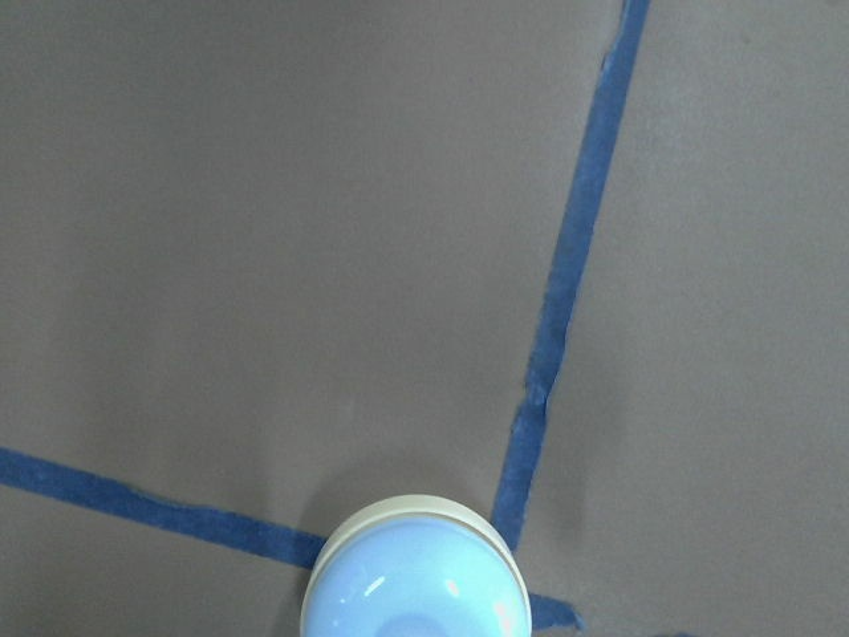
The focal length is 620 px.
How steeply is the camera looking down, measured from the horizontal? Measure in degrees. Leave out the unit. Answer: 87
